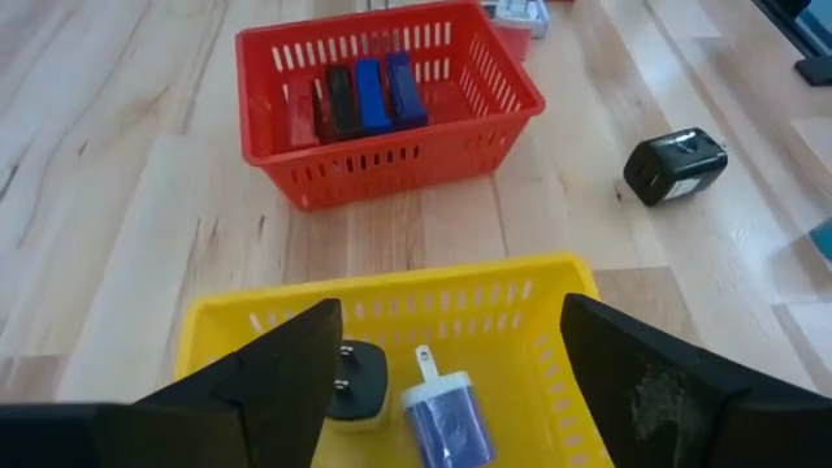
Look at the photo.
Input: gripper has to go left to reach the yellow basket at x=477, y=310?
Output: no
Input: Tell me how much farther the gripper must advance to line up with the yellow basket at x=477, y=310. Give it in cm.
Output: 6.5 centimeters
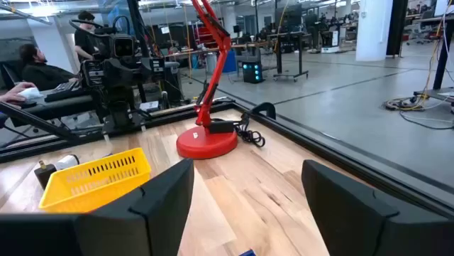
Input: gripper has to go left to reach the yellow tray at x=72, y=183?
Output: yes
Input: Tell me how much farther the gripper must advance to line up with the yellow tray at x=72, y=183. Give it in cm.
Output: 25.4 centimeters
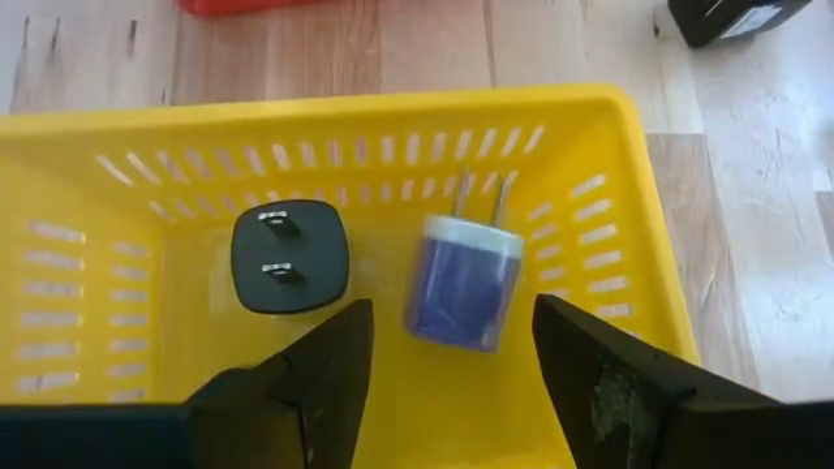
Input: gripper has to go left to reach the black cube-shaped charger at x=291, y=258?
Output: yes
Input: Tell me how much farther the gripper must advance to line up with the yellow basket at x=132, y=183. Give it in cm.
Output: 1.3 centimeters
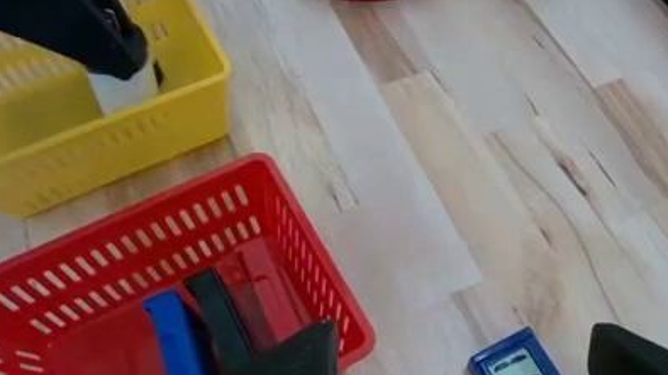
Input: gripper has to go left to reach the red basket at x=43, y=330?
Output: yes
Input: Tell me how much farther the gripper must advance to line up with the red basket at x=43, y=330. Give it in cm.
Output: 13.9 centimeters
